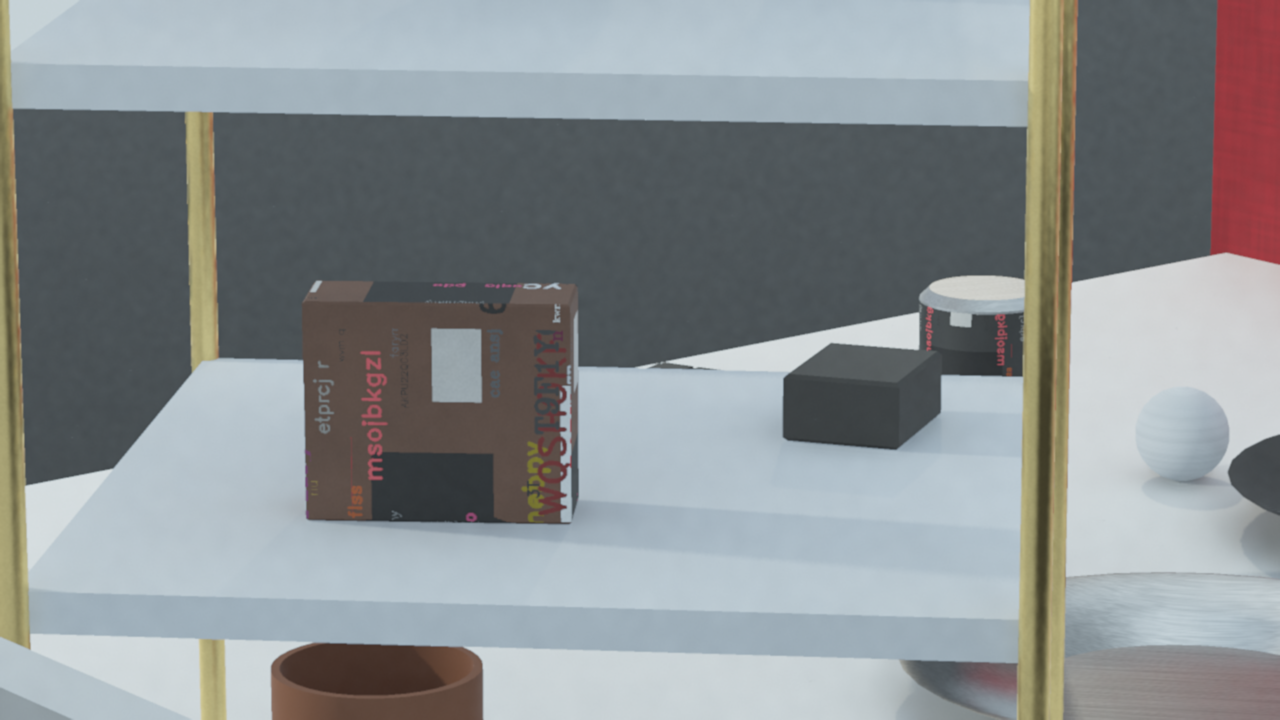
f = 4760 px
Input: Give me the depth of the surface at (x=405, y=222). Answer in metres.
Output: 5.95 metres
Input: How far off is the ball at (x=1182, y=433) from whoever took this picture? Answer in metres.
Output: 2.14 metres
Input: If I'm looking through this camera, how far away is the block at (x=862, y=396)? Answer in metres.
Output: 1.55 metres
